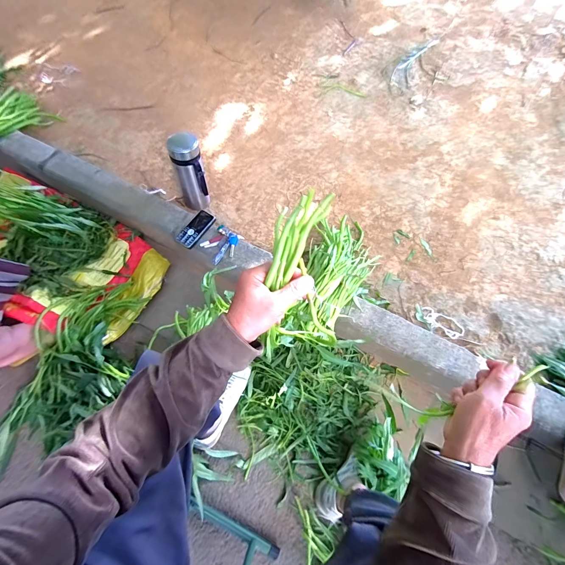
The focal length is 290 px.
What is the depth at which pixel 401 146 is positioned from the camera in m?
1.137

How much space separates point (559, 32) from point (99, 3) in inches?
91.72

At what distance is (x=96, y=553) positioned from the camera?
33.1 cm

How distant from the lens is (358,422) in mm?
800

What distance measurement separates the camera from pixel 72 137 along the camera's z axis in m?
1.082

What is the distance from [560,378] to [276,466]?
81.0 centimetres

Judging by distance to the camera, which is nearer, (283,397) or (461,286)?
(283,397)

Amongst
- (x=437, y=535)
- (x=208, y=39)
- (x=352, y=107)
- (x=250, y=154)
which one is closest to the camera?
(x=437, y=535)

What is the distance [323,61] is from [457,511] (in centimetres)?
163.2

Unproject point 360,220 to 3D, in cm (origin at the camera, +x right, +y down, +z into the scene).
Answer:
(26.4, -20.9, 98.2)

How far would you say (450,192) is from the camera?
105.4 centimetres

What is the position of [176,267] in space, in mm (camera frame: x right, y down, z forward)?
(-346, -48, 941)

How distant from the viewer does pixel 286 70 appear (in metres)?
1.303

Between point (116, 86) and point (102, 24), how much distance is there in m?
0.478

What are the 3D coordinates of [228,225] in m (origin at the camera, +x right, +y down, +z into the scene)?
(-0.180, -0.191, 0.962)

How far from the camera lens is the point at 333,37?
141.9 centimetres

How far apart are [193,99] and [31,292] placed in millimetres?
936

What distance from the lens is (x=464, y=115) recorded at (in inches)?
48.38

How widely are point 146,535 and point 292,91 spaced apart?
57.09 inches

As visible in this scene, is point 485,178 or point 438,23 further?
point 438,23

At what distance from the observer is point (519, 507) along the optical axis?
30.47 inches

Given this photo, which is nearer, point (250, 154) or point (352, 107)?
point (250, 154)

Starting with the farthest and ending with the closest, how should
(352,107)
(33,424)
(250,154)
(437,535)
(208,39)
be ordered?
(208,39), (352,107), (250,154), (33,424), (437,535)
